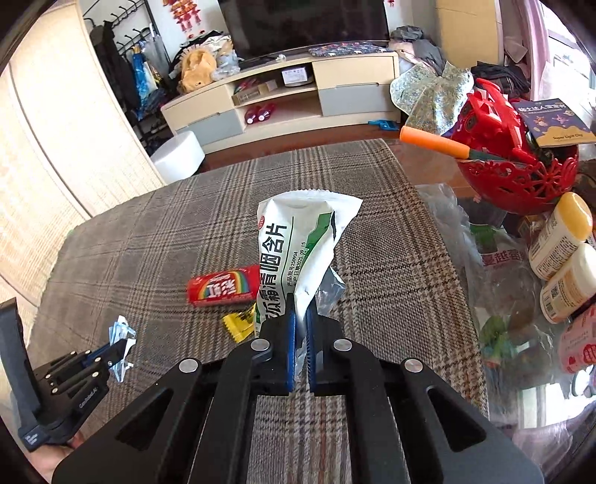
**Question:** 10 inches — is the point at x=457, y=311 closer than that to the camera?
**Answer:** Yep

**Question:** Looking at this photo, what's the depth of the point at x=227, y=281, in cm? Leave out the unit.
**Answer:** 20.9

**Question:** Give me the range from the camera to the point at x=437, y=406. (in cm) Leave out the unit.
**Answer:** 4.5

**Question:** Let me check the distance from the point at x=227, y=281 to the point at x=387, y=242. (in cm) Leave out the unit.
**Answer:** 16.6

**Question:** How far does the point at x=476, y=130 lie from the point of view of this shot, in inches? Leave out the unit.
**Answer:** 7.7

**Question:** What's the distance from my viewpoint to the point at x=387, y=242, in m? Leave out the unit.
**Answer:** 0.228

